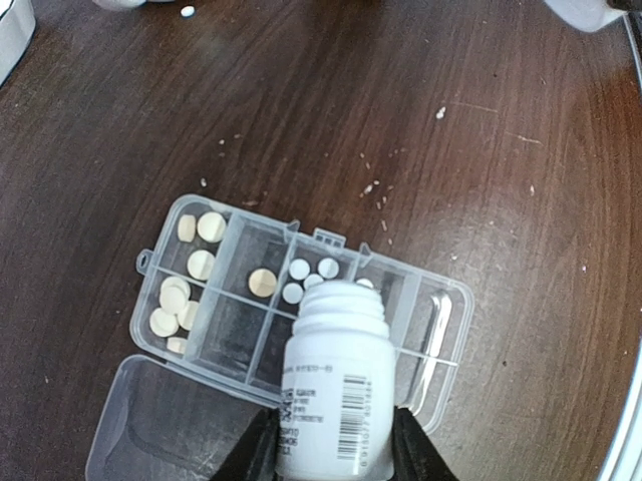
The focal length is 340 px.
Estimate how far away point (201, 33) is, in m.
0.16
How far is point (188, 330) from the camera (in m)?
0.13
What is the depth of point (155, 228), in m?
0.14
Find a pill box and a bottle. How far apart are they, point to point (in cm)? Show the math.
Pill box: at (229, 336), depth ≈ 13.1 cm
Bottle: at (335, 392), depth ≈ 7.7 cm
Offset in the image plane ≈ 4.3 cm
Depth offset = 13.1 − 7.7 = 5.4 cm
Distance = √(offset in the image plane² + depth offset²) = √(4.3² + 5.4²) = 6.9 cm
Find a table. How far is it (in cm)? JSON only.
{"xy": [503, 200], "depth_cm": 15.6}
